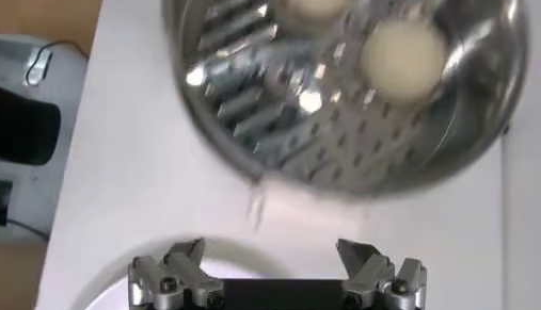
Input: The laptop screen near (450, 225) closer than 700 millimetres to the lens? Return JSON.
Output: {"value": null}
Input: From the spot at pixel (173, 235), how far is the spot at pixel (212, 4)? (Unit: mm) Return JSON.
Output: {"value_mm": 273}
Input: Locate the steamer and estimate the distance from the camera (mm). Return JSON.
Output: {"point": [338, 142], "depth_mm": 329}
